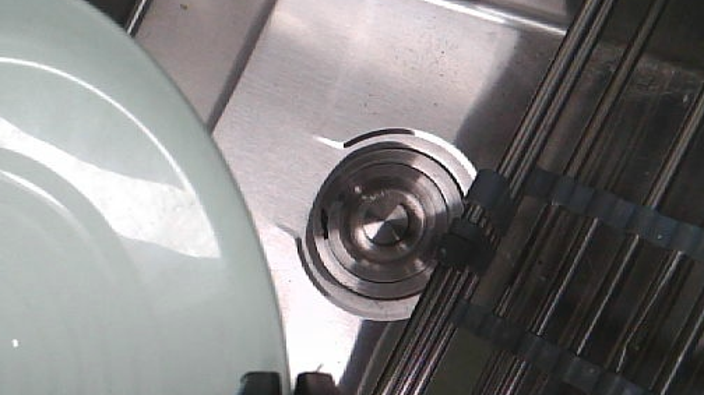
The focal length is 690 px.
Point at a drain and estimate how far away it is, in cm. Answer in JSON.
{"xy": [384, 205], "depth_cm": 50.0}
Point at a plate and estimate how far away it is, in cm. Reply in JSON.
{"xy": [59, 299], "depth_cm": 15.5}
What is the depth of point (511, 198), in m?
0.29
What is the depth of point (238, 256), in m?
0.14
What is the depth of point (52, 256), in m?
0.16
